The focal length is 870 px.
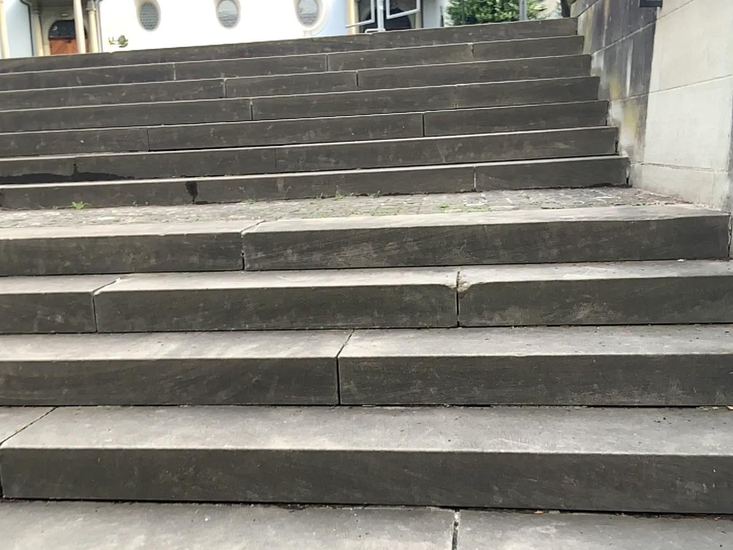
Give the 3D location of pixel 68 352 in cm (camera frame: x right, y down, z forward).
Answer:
(-95, 25, 274)

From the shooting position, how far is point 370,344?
2.64 metres

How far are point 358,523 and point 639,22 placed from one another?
2.97 m

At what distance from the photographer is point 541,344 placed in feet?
8.37

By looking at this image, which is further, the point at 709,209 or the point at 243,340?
the point at 709,209

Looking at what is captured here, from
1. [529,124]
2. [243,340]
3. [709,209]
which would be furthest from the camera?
[529,124]

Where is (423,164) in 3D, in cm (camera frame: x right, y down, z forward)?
(29, -57, 450)

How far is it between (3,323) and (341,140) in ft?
7.82

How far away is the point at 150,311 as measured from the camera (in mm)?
2941

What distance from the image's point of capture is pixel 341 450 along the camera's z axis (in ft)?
6.92

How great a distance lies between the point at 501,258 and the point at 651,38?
1.59 m

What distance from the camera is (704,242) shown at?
109 inches

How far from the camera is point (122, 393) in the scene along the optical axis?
250 cm

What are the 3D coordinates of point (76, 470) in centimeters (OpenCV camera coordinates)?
(-75, 50, 221)

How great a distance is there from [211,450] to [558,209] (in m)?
1.57

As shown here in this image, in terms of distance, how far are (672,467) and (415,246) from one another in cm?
128

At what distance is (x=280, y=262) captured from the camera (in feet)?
10.2

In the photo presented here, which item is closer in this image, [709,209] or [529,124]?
[709,209]

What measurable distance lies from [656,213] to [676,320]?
0.44m

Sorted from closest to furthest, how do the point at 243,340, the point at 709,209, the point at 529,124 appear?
the point at 243,340 < the point at 709,209 < the point at 529,124

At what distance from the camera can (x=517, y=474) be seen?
2.05 m

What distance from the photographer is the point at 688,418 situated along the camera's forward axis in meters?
2.18
